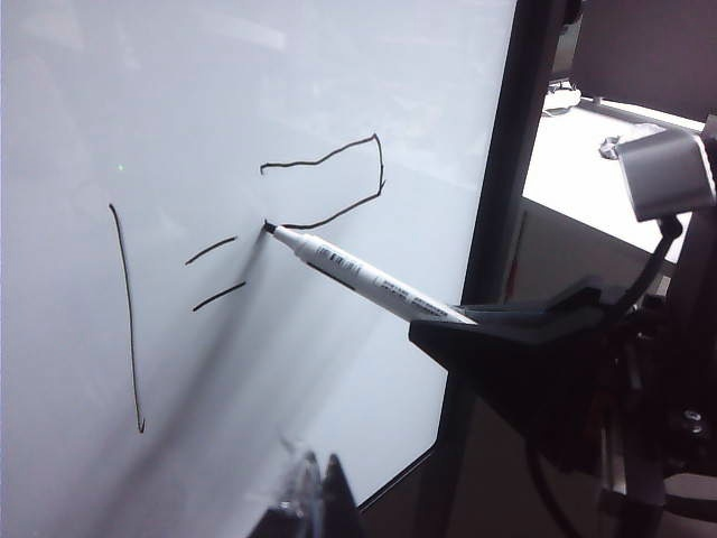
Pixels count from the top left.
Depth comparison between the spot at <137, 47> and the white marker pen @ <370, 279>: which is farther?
the white marker pen @ <370, 279>

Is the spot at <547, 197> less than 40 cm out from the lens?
nope

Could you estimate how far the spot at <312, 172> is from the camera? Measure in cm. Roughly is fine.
around 27 cm

